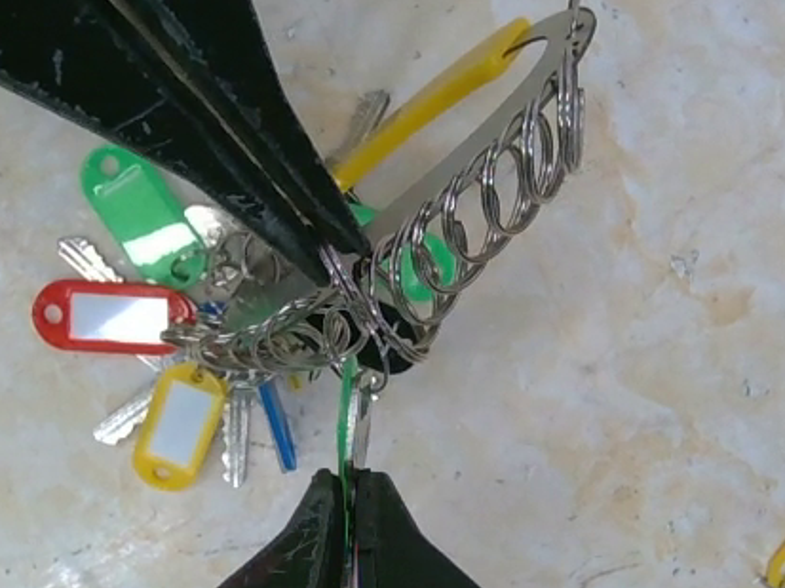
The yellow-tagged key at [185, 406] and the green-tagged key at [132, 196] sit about seven centimetres from each other.
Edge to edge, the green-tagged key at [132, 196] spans two centimetres.
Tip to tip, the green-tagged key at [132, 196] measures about five centimetres.
